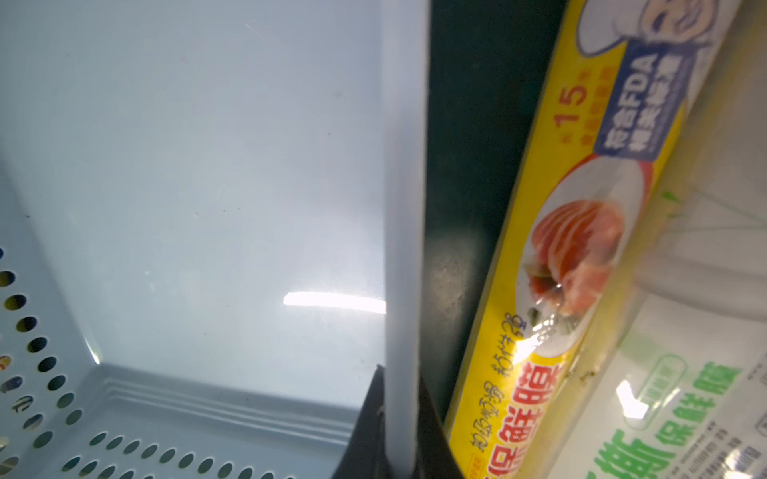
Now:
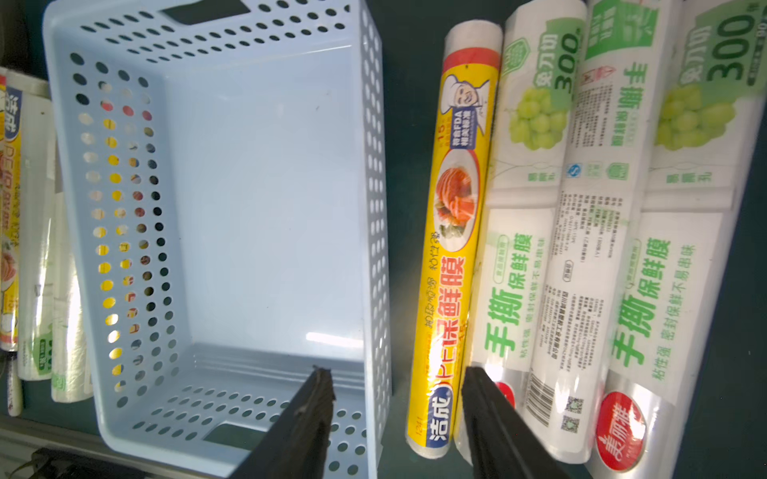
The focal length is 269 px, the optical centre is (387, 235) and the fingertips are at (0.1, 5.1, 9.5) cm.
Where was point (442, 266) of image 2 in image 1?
[521, 376]
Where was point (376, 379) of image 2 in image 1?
out of view
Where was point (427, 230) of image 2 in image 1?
[495, 299]
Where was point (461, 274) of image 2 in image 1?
[553, 388]
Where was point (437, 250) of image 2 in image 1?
[514, 346]
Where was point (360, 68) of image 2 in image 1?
out of view
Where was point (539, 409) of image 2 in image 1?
out of view
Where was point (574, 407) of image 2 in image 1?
out of view
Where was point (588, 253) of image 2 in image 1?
out of view
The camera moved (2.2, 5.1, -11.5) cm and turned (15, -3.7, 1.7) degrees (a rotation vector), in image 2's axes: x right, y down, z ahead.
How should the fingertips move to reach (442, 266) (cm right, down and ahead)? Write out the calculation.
Match in image 1: (521, 376)
Lens distortion: small
Without the rotation = (521, 376) rotated by (-15, 3.7, -1.7) degrees = (581, 486)
Shift in y = 486 - 266 = 220 px
Pixels from centre = 486 - 235 = 251 px
Depth = (focal length * move down - pixels from centre * move ahead) / shift = (269 * 5.1 - 251 * (-11.5)) / 220 = (1371.9 - (-2886.5)) / 220 = 4258.4 / 220 = 19.4 cm
Right of the camera ~ 3.9 cm
Down from the camera ~ 2.1 cm
From the fingertips = (right, down, depth) - fingertips = (3.9, 2.1, 19.4) - (0.1, 5.1, 9.5) = (3.8, -3.0, 9.9) cm
Between the fingers? no
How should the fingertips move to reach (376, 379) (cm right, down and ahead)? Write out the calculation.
Match in image 1: out of view, so can't triangulate
Depth ~ 18.0 cm
Right of the camera ~ -0.7 cm
Down from the camera ~ 9.0 cm
From the fingertips = (right, down, depth) - fingertips = (-0.7, 9.0, 18.0) - (0.1, 5.1, 9.5) = (-0.8, 3.9, 8.5) cm
Between the fingers? no
